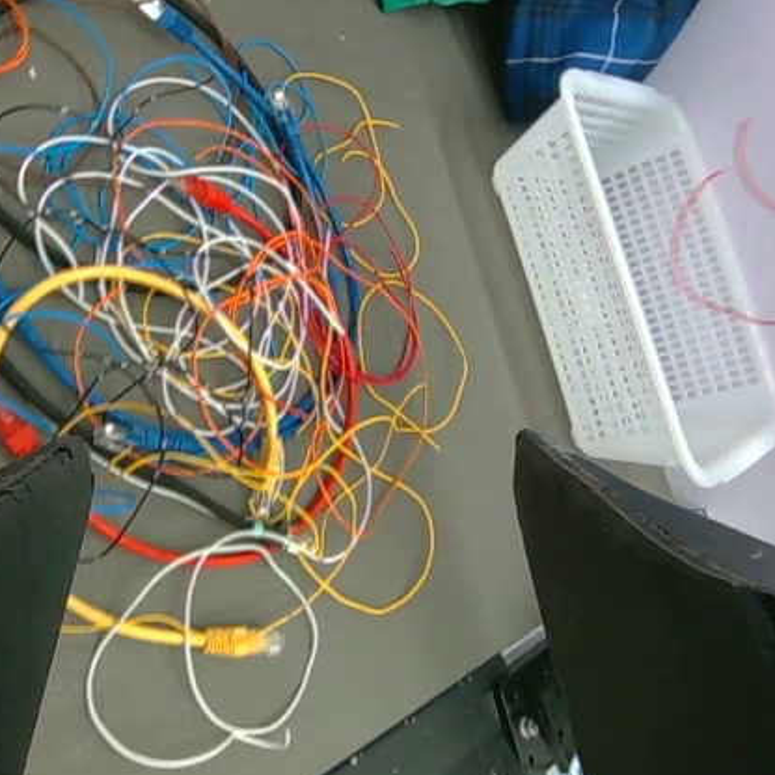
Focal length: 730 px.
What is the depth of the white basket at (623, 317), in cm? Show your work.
Actual span ≈ 33.1 cm
Edge pixels: (563, 75), (699, 483)
Span in pixels = √((699 - 563)² + (483 - 75)²) = 430 px
Distance = focal length × actual span / span in pixels = 730 × 33.1 / 430 = 56.2 cm
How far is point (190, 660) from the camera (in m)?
0.357
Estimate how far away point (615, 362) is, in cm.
57.7
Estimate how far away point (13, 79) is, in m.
0.375
